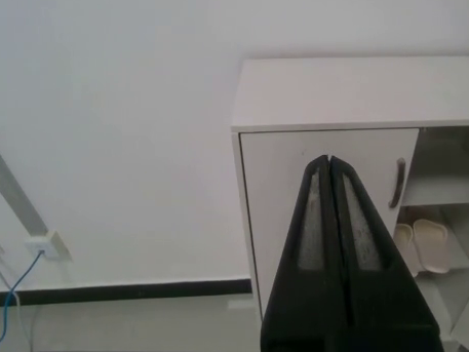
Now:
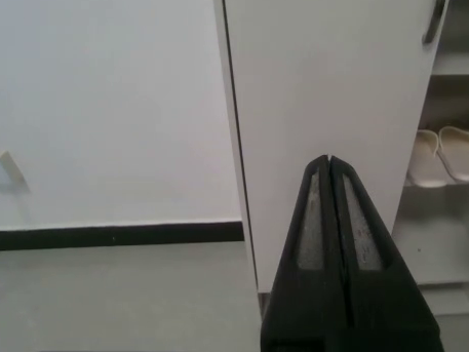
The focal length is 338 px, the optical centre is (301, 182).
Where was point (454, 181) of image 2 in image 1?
[424, 270]
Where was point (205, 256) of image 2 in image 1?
[219, 307]
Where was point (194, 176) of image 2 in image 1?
[211, 246]
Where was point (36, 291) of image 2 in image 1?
[77, 342]
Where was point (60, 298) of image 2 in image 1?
[98, 347]
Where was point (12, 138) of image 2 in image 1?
[61, 222]
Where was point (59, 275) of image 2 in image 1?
[95, 326]
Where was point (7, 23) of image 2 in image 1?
[66, 146]
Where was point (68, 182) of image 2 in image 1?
[104, 252]
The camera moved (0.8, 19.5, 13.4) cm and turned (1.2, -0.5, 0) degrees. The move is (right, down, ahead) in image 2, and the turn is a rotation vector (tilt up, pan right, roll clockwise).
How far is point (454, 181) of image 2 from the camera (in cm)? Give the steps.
Same point in image 1: (424, 270)
Lens distortion: small
With the camera's turn undone = (424, 270) rotated by (-1.2, 0.5, 0) degrees = (428, 278)
Disparity in y = 278 - 181 = 97 px
Pixels from centre = 278 - 182 = 96 px
Depth = (focal length × move down - pixels from centre × move ahead) / disparity = (338 × 19.5 - 96 × 13.4) / 97 = (6591 - 1286.4) / 97 = 5304.6 / 97 = 54.7 cm
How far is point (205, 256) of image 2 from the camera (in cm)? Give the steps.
Same point in image 1: (219, 307)
Lens distortion: small
With the camera's turn undone = (219, 307) rotated by (-1.2, 0.5, 0) degrees = (221, 315)
Disparity in y = 315 - 256 = 59 px
Pixels from centre = 315 - 182 = 133 px
Depth = (focal length × move down - pixels from centre × move ahead) / disparity = (338 × 19.5 - 133 × 13.4) / 59 = (6591 - 1782.2) / 59 = 4808.8 / 59 = 81.5 cm
